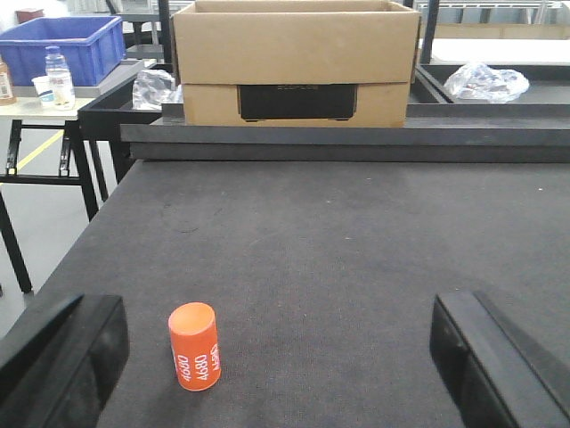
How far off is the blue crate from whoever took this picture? 1.4 m.
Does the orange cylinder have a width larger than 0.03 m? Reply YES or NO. YES.
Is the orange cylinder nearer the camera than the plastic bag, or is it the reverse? The orange cylinder.
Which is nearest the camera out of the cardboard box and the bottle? The cardboard box.
